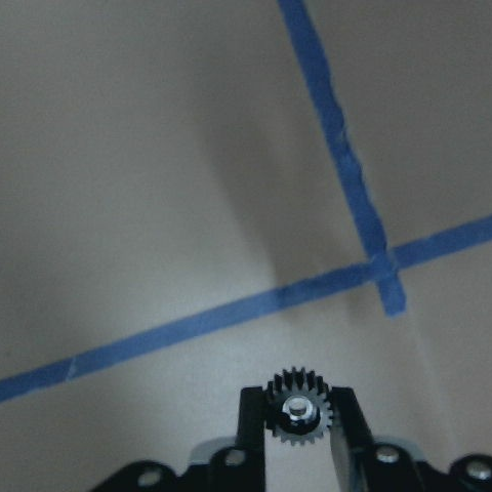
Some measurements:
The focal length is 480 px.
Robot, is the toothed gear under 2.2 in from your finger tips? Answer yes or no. yes
